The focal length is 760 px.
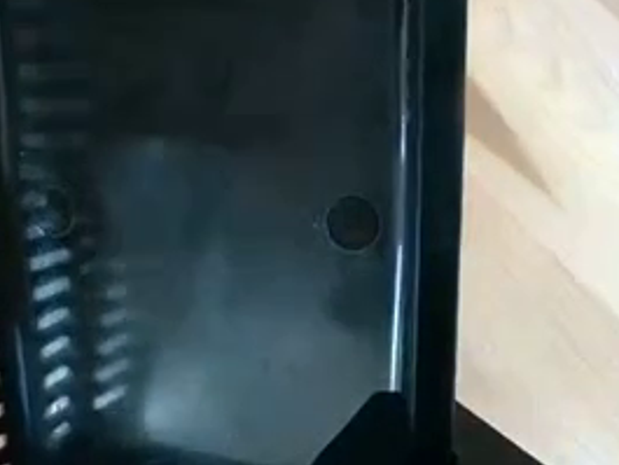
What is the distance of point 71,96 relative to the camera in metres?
0.162

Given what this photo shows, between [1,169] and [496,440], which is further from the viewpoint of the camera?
[1,169]

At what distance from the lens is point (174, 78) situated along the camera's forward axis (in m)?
0.156

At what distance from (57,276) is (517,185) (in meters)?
0.211

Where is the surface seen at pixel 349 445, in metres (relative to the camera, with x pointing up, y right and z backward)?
(-0.024, 0.005, -0.084)

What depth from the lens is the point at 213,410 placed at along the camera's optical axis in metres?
0.163

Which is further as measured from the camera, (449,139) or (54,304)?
(54,304)

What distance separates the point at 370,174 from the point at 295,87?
0.073ft

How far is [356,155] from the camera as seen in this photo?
0.149m

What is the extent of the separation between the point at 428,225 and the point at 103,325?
0.328 feet

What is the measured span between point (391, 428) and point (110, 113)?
9.9 cm

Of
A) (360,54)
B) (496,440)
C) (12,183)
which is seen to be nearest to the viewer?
(496,440)

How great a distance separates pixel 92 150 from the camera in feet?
0.532

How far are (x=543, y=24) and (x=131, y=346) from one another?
24.1 cm

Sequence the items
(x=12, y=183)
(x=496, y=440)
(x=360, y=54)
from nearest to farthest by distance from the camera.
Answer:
(x=496, y=440) → (x=360, y=54) → (x=12, y=183)

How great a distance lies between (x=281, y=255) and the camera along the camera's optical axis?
0.156m

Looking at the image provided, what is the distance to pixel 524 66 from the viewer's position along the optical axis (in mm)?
325

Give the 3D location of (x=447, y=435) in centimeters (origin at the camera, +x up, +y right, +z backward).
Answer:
(-2.4, 1.6, -8.6)

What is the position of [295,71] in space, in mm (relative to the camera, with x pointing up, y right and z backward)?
(31, -2, -150)

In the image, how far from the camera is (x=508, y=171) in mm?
321

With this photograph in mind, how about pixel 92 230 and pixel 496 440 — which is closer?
pixel 496 440

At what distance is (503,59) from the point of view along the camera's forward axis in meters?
0.328

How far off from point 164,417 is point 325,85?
0.079 metres
